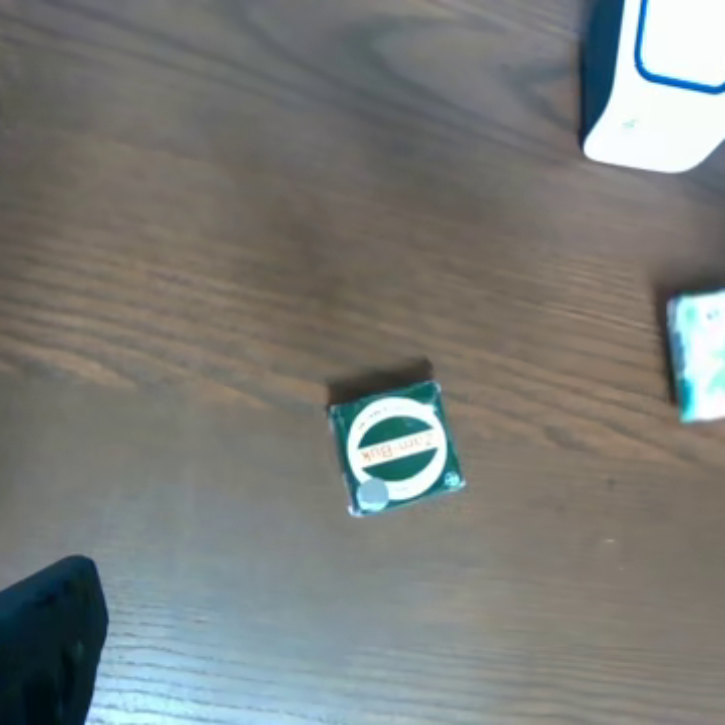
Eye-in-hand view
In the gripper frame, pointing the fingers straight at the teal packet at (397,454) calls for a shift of 1 cm to the left and 13 cm down.
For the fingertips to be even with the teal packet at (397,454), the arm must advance 23 cm.
